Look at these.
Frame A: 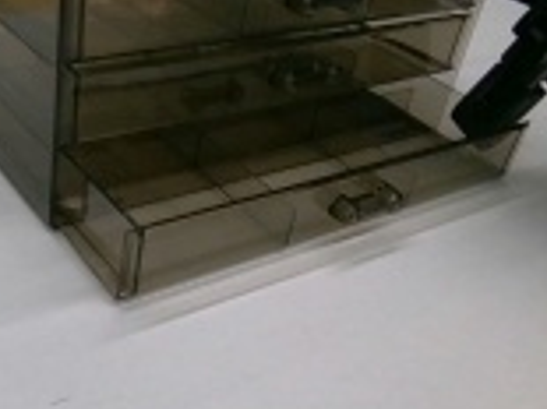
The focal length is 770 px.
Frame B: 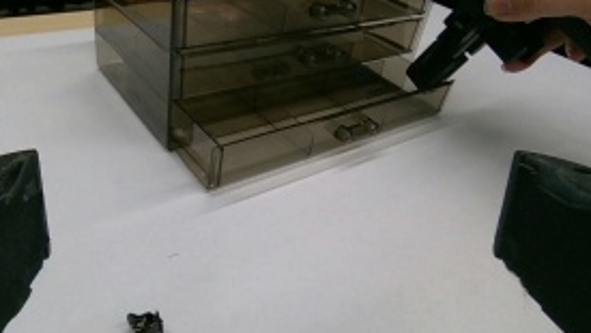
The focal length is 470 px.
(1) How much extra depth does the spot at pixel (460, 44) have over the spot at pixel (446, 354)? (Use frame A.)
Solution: Approx. 12.5 centimeters.
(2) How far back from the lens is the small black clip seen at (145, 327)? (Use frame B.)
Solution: Approx. 18.8 centimeters.
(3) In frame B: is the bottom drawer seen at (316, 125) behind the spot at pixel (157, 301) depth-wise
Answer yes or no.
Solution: Yes.
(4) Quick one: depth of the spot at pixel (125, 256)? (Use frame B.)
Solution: Approx. 22.4 centimeters.
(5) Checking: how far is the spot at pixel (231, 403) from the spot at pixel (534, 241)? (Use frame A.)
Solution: Approx. 18.6 centimeters.
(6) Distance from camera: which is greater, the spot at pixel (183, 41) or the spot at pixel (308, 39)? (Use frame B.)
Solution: The spot at pixel (308, 39).
